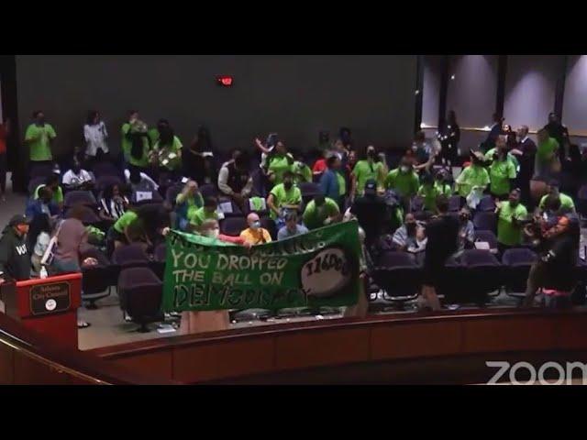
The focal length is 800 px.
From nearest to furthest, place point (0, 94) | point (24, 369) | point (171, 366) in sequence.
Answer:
point (24, 369) → point (171, 366) → point (0, 94)

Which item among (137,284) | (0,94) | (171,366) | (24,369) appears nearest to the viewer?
(24,369)

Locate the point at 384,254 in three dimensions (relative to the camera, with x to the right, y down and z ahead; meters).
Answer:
(1.17, 0.44, 10.31)

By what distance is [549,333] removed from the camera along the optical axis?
868 centimetres

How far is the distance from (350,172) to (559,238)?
569 centimetres

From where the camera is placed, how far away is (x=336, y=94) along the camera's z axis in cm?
1869

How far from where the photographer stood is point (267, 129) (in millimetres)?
18219

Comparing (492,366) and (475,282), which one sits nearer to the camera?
(492,366)

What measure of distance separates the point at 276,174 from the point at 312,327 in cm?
590

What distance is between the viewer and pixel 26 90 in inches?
633

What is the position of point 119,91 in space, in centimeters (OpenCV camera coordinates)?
(-364, -270, 1678)

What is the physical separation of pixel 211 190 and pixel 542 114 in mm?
11713

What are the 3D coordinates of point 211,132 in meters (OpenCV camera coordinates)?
(-1.81, -1.93, 17.69)

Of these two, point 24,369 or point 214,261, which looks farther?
point 214,261

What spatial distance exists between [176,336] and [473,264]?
4.32 meters

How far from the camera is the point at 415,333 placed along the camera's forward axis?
840 centimetres

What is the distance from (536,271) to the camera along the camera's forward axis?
9.30 metres

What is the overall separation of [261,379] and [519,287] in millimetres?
4240

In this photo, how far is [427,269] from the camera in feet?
31.9

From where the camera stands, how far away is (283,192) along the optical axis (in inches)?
467

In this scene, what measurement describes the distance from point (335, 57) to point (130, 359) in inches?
495

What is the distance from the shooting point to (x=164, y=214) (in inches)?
432

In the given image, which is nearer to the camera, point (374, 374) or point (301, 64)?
point (374, 374)
